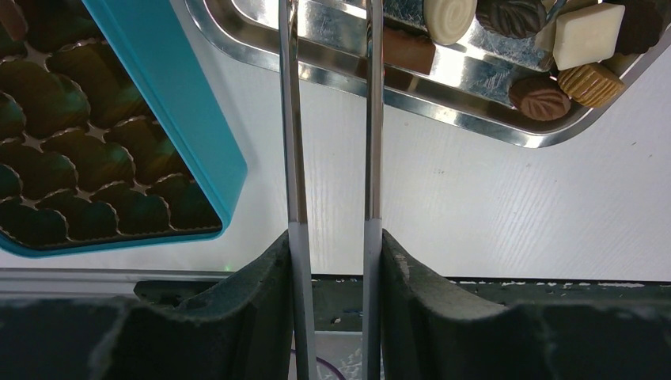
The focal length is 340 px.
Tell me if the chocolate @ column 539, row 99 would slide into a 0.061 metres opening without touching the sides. Yes.
